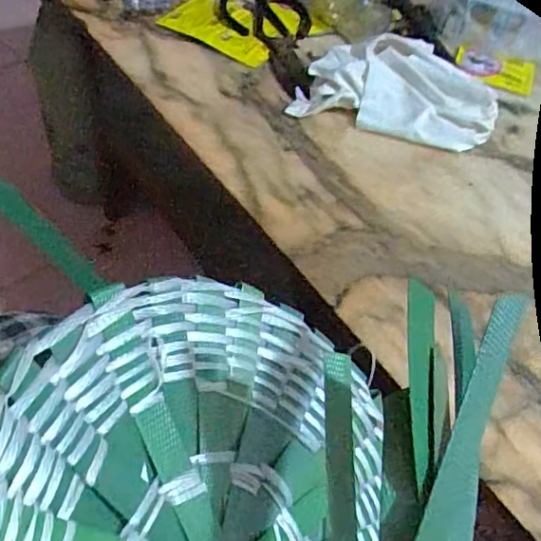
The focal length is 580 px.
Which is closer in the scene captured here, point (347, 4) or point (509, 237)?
point (509, 237)

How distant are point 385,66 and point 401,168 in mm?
112

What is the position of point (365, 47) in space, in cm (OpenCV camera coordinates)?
(9.4, -21.8, 56.8)

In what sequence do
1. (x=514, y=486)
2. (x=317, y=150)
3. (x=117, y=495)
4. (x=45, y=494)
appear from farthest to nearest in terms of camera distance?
(x=317, y=150) > (x=514, y=486) > (x=117, y=495) > (x=45, y=494)

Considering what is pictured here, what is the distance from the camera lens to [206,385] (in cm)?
25.9

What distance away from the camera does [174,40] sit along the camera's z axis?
2.062ft

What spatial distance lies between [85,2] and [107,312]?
0.554m

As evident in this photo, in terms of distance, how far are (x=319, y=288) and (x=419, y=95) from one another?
0.249m

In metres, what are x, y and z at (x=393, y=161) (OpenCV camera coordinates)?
(0.114, -0.101, 0.536)

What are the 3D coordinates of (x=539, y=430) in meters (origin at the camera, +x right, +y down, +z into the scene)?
(0.175, 0.104, 0.377)

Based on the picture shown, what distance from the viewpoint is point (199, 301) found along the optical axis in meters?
0.265

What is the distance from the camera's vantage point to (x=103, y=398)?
22.4cm

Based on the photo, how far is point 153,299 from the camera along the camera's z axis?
24.5cm

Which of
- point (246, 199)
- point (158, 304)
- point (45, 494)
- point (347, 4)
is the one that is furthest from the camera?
point (347, 4)

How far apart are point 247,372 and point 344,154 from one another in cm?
31.3

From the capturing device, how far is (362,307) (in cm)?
42.6

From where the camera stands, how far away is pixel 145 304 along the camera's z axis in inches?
9.59

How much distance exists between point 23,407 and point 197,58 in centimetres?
49.9

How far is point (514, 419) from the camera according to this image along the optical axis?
38.0cm

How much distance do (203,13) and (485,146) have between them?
0.337 metres

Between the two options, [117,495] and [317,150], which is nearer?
[117,495]

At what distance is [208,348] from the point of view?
0.263 metres

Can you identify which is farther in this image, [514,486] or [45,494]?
[514,486]
